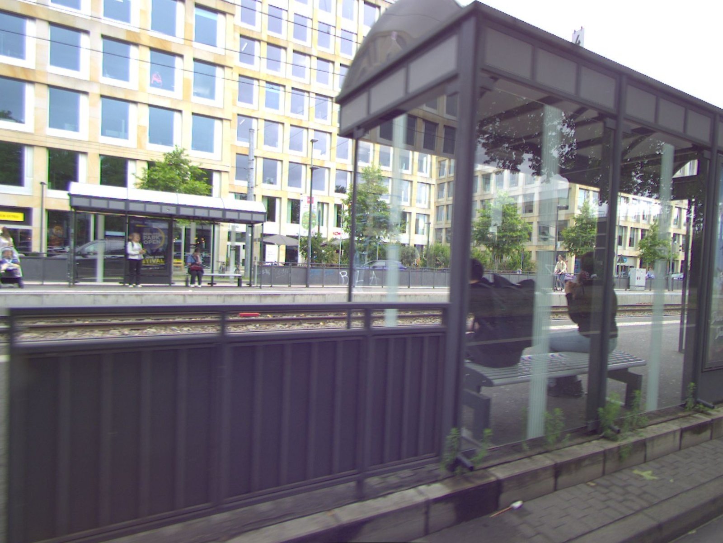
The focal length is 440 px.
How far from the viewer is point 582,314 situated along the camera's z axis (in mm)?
3801

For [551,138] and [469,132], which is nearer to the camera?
[469,132]

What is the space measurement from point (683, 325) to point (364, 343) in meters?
3.50

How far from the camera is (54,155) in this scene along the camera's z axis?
58888 millimetres

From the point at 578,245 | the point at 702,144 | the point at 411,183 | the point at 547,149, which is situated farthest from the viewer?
the point at 411,183

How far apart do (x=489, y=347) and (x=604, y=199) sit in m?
1.35

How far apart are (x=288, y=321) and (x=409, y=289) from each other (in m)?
7.02

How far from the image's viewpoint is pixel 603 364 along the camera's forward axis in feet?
11.3

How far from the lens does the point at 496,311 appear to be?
9.95 ft

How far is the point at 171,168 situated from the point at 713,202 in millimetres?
27520

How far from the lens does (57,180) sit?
195ft

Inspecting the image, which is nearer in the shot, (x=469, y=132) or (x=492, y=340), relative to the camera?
(x=469, y=132)

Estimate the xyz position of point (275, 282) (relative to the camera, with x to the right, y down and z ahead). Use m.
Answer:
(-3.32, 0.42, 17.44)

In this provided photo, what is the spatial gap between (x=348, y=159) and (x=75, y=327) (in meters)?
7.62

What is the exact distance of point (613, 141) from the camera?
3.14m

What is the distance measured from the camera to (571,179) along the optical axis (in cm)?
564

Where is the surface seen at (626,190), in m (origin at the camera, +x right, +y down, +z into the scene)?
(3.76, -1.10, 6.17)

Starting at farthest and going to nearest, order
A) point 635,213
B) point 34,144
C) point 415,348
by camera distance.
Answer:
point 635,213 → point 34,144 → point 415,348

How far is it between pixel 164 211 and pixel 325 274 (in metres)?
6.80

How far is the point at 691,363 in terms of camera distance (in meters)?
3.84

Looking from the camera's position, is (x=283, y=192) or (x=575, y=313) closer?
(x=575, y=313)

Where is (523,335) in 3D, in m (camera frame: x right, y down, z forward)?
(1.10, 0.41, 2.96)

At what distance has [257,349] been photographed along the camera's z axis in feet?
17.2
